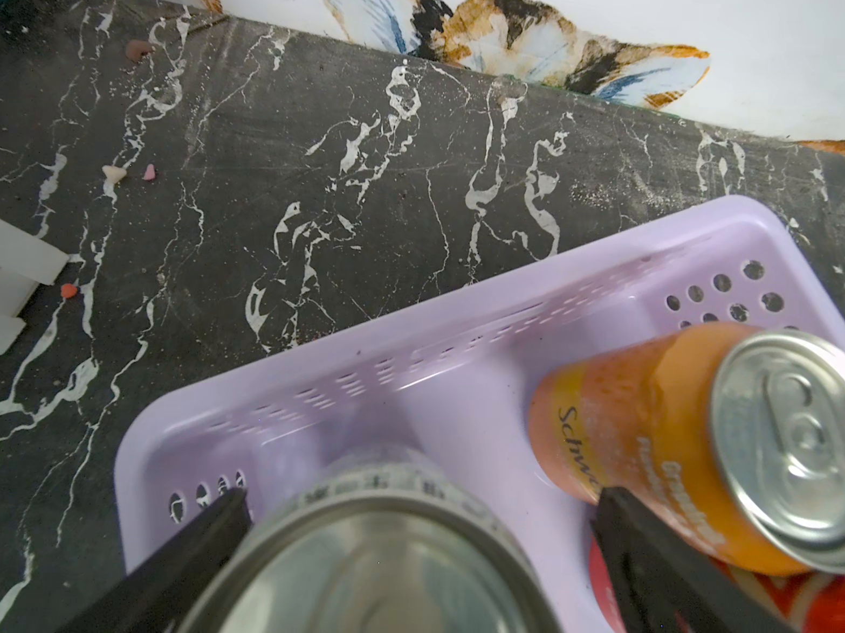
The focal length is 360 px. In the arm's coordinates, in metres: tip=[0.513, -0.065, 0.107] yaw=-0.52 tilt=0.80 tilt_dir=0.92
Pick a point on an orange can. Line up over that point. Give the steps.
Orange can: pixel (736, 421)
Spot straight below the gripper: (429, 506)
Error right in the picture ≈ 0.078 m
Error up in the picture ≈ 0.019 m
Picture right, in the arm's axes = (cos(yaw), sin(yaw)) = (cos(-0.52), sin(-0.52)) = (0.868, -0.497)
Picture up, in the arm's axes = (-sin(yaw), cos(yaw)) = (0.497, 0.868)
Move = error right · picture right + error up · picture up = 0.078 · (0.868, -0.497) + 0.019 · (0.497, 0.868) = (0.077, -0.022) m
Goal = tip + move = (0.513, -0.065) + (0.077, -0.022) = (0.590, -0.087) m
Length of the move = √(0.077² + (-0.022)²) = 0.080 m
Lined up before the move (within 0.02 m)? 0.080 ≥ 0.02, so no
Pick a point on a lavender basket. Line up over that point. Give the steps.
Lavender basket: pixel (427, 378)
Spot straight below the gripper: (429, 506)
Error right in the picture ≈ 0.011 m
Error up in the picture ≈ 0.043 m
Picture right, in the arm's axes = (cos(yaw), sin(yaw)) = (cos(-0.52), sin(-0.52)) = (0.868, -0.497)
Picture up, in the arm's axes = (-sin(yaw), cos(yaw)) = (0.497, 0.868)
Move = error right · picture right + error up · picture up = 0.011 · (0.868, -0.497) + 0.043 · (0.497, 0.868) = (0.031, 0.032) m
Goal = tip + move = (0.513, -0.065) + (0.031, 0.032) = (0.544, -0.033) m
Length of the move = √(0.031² + 0.032²) = 0.045 m
Lined up before the move (within 0.02 m)? 0.045 ≥ 0.02, so no
